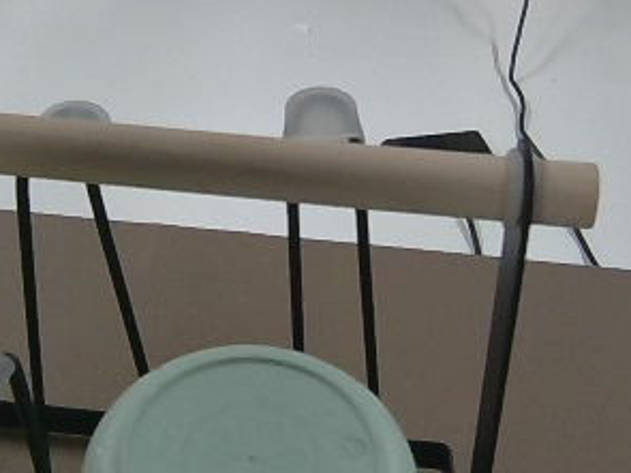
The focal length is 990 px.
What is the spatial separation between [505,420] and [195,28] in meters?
0.563

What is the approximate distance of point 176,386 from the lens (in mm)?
182

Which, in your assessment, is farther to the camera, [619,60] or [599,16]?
[599,16]

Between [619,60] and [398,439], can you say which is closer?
[398,439]

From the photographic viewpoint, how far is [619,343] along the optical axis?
41.8cm

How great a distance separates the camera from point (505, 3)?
90.9cm

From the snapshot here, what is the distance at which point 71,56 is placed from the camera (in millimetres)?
809

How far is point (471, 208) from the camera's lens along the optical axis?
0.669 ft

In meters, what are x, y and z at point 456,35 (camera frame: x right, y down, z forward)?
(0.122, -0.175, 0.858)

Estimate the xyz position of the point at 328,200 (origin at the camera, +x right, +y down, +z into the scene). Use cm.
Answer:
(0.3, -0.8, 20.7)

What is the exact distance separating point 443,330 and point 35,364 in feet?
0.620

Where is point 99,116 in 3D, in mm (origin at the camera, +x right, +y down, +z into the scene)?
(-55, -31, 251)

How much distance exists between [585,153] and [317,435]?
0.585 m

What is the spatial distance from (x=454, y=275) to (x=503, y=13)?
0.506 meters

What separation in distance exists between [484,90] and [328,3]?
0.196 meters

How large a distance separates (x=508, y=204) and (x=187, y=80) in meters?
0.614

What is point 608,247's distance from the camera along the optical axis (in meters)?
0.639

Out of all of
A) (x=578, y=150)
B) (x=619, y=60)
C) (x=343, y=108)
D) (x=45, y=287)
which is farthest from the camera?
(x=619, y=60)

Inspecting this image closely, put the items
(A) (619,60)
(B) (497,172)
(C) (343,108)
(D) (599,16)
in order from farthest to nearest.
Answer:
(D) (599,16), (A) (619,60), (C) (343,108), (B) (497,172)

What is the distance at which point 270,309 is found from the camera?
16.93 inches

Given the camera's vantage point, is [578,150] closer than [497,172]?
No

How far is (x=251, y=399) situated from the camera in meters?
0.182

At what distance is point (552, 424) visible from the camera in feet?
1.260
